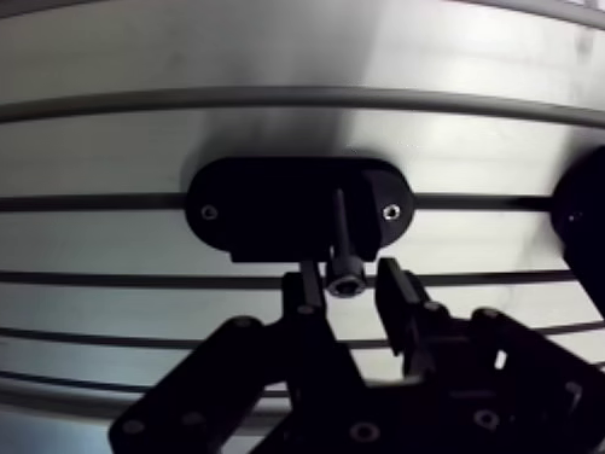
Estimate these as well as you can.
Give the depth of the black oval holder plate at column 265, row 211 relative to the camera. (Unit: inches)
Close to 7.7 inches.

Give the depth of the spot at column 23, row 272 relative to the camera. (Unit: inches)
Close to 9.1 inches.

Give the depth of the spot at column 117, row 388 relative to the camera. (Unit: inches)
Close to 11.6 inches.

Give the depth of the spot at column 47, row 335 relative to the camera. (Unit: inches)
Close to 10.4 inches.

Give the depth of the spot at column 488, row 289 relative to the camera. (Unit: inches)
Close to 10.0 inches.

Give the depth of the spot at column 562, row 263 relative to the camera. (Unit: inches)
Close to 9.7 inches.

